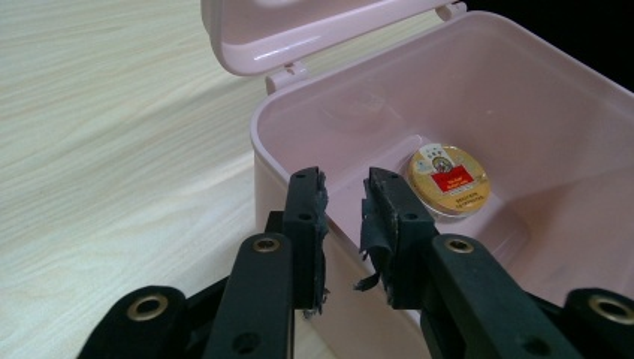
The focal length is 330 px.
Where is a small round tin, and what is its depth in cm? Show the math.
Location: (447, 178)
Opposite edges: (421, 147), (475, 211)
Apparent size = sqrt((475 - 421)^2 + (211 - 147)^2) = 84 px
Real size ≈ 6.9 cm
Distance from the camera = focal length * real size / apparent size = 330 * 6.9 / 84 = 27.1 cm
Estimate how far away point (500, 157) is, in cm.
27.7
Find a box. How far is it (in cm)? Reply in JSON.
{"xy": [474, 87], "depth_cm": 26.3}
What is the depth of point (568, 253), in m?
0.248
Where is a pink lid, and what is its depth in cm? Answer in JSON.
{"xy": [265, 32], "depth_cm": 15.0}
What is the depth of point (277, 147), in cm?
17.2
